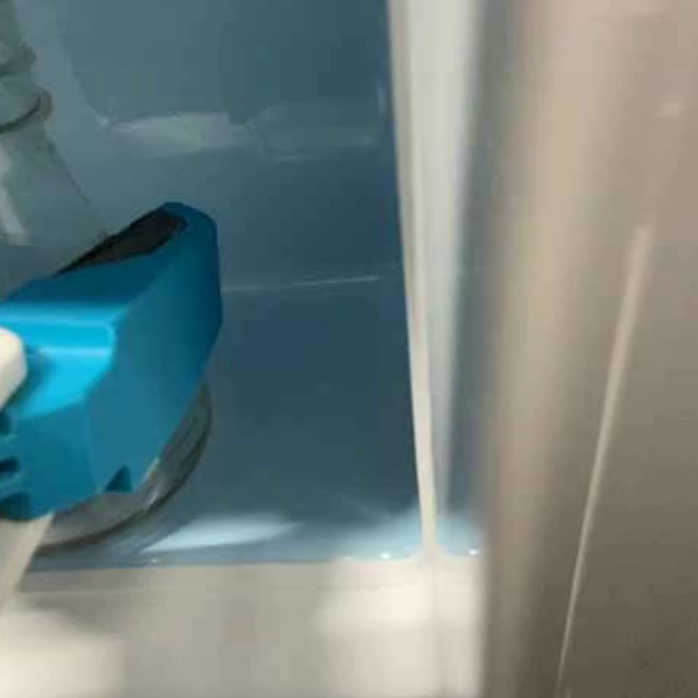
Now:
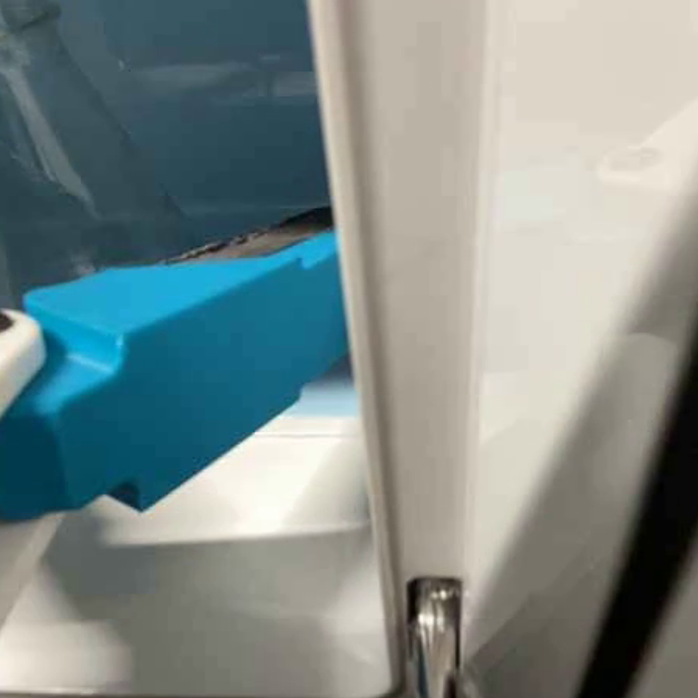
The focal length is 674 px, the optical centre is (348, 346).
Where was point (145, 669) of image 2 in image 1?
out of view
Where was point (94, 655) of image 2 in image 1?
out of view
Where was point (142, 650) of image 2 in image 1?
out of view
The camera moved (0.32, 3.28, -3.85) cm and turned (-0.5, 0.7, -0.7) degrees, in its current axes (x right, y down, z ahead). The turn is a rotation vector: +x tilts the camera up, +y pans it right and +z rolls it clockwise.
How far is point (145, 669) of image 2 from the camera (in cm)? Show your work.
In image 1: out of view, so can't triangulate
Estimated depth ≈ 16.4 cm
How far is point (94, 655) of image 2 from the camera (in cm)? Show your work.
In image 1: out of view, so can't triangulate
Estimated depth ≈ 16.7 cm
